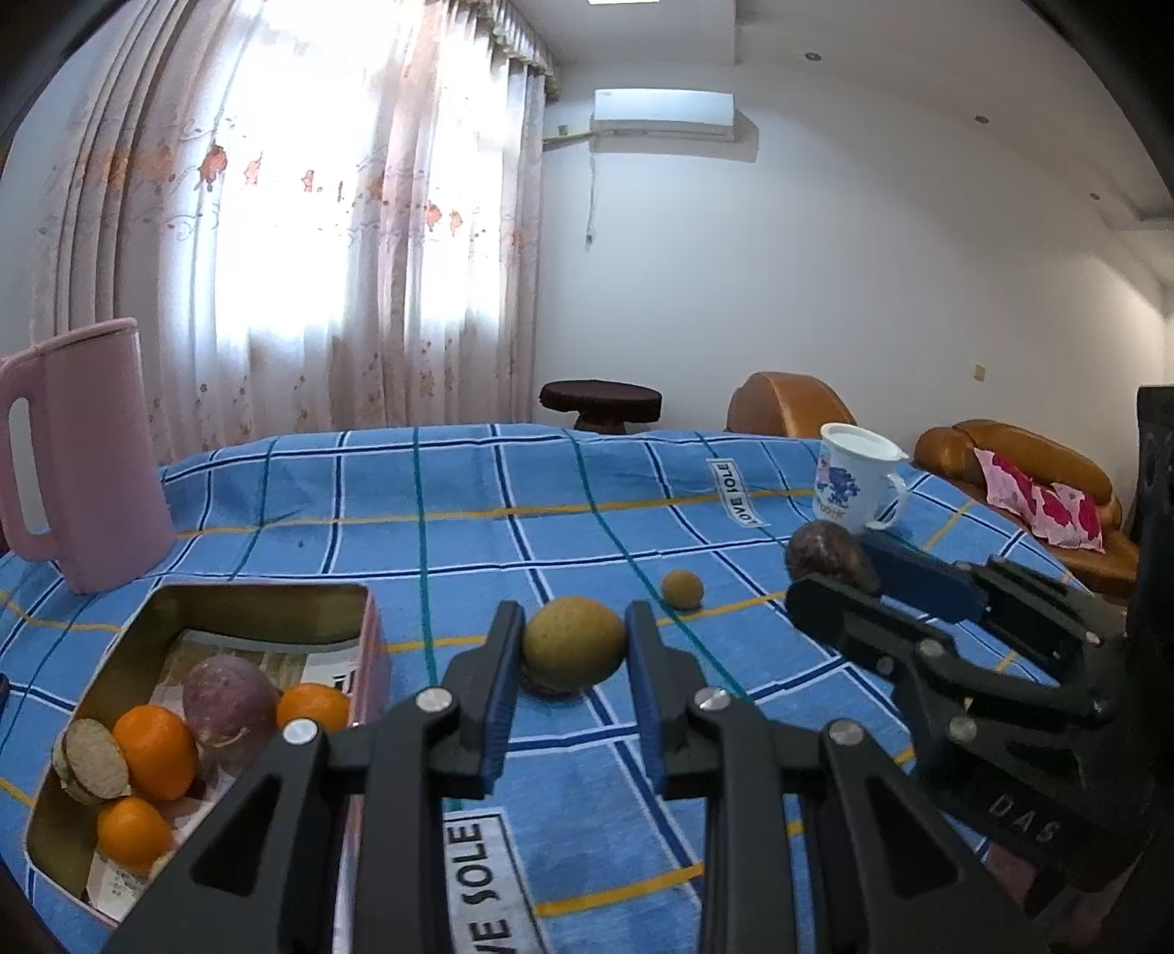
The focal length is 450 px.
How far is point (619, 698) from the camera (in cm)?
21.2
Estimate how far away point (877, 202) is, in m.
1.72
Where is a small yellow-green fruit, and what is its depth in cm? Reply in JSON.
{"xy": [682, 588], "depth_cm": 28.7}
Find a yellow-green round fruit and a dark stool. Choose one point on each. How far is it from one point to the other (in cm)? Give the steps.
Yellow-green round fruit: pixel (572, 643), depth ≈ 10.4 cm
Dark stool: pixel (605, 405), depth ≈ 206.1 cm
Difference in the image plane ≈ 50.8 cm
Depth difference = 206.1 - 10.4 = 195.7 cm
Straight-line distance = sqrt(difference in the image plane^2 + depth difference^2) = sqrt(50.8^2 + 195.7^2) = 202.2 cm
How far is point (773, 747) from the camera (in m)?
0.06
